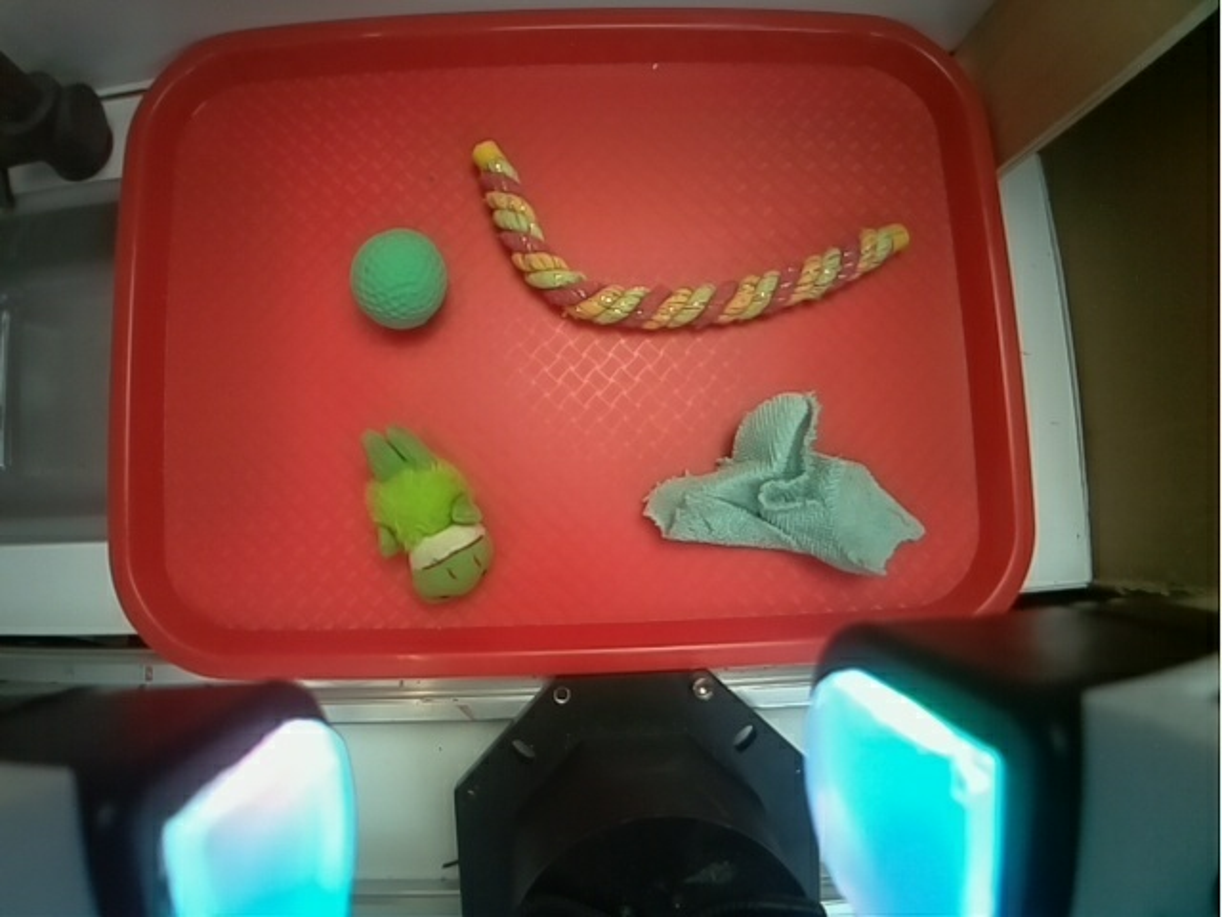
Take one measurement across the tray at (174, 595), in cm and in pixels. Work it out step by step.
Real span ≈ 40.1 cm
Edge pixels: (111, 361), (1012, 325)
Apparent span = √((1012 - 111)² + (361 - 325)²) = 902 px
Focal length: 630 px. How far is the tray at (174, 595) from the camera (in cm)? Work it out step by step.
Distance from the camera = focal length · real span / apparent span = 630 · 40.1 / 902 = 28.0 cm
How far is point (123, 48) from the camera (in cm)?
27.9
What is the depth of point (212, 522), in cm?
27.2
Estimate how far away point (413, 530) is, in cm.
24.5
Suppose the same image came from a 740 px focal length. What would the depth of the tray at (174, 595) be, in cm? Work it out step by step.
Distance from the camera = focal length · real span / apparent span = 740 · 40.1 / 902 = 32.9 cm
